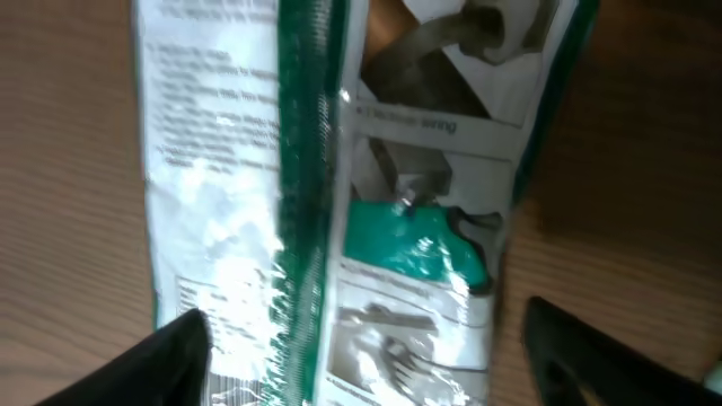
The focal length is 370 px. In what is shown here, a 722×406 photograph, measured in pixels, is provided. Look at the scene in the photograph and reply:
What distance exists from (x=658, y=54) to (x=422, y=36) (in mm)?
66

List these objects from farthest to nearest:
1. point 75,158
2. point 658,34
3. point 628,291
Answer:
point 75,158, point 628,291, point 658,34

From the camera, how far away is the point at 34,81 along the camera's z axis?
13.4 cm

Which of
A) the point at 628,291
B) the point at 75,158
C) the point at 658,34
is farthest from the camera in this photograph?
the point at 75,158

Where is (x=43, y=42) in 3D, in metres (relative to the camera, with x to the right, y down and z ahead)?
(-0.112, -0.057, 0.129)

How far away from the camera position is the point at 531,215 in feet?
0.385

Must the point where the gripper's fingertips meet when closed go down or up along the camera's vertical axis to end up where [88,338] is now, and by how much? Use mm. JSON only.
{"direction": "down", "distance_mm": 29}

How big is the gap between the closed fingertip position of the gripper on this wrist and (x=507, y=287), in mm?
61

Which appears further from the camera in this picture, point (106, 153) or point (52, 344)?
point (52, 344)

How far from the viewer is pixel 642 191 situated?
0.360 feet

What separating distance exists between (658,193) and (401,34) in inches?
3.56

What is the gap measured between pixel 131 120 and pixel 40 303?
0.106 metres

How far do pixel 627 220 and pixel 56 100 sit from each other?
0.202 m

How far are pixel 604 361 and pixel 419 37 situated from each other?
8.1 centimetres

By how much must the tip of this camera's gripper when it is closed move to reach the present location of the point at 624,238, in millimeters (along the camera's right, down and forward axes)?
(84, -23, 20)

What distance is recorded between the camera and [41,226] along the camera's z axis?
0.154 m

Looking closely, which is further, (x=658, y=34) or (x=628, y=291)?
(x=628, y=291)

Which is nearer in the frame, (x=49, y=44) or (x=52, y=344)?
(x=49, y=44)

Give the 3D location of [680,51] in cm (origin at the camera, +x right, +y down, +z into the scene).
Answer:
(8.7, -4.1, 9.8)

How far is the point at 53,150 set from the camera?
0.142 metres

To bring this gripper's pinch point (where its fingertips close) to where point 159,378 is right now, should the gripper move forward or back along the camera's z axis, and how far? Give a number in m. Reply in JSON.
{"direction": "back", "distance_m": 0.021}

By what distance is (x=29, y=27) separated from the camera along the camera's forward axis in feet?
0.421

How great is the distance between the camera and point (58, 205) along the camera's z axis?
149 millimetres

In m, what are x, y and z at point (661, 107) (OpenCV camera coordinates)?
(0.086, -0.027, 0.103)

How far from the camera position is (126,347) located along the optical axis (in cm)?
16.6

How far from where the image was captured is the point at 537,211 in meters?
0.117

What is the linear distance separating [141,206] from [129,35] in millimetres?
62
